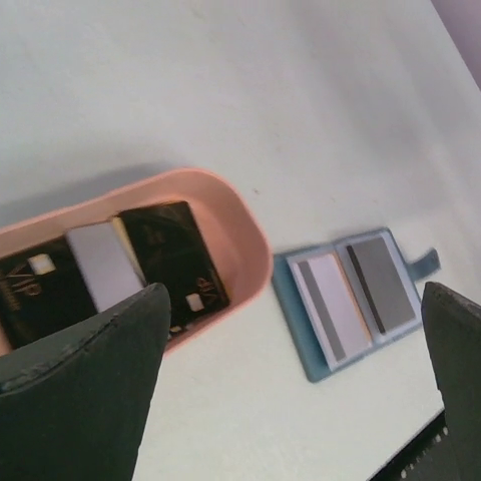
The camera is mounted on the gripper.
From the wrist camera's view, if the gripper slides right, is it moving toward or away from the black VIP card seen at 30,281?
Answer:
away from
Which half of the picture would contain the part of the blue card holder seen at 423,266, left or right, after a flip that keeps the top and bottom edges where they are?
Answer:
left
Where would you grab the black VIP card seen at 30,281, its right or left side, to pull it in toward the middle of the image?
Answer:
right
If you stood in front of the camera facing into its lens, which hand would be on the side of the blue card holder seen at 423,266: left or right?
Answer:
left
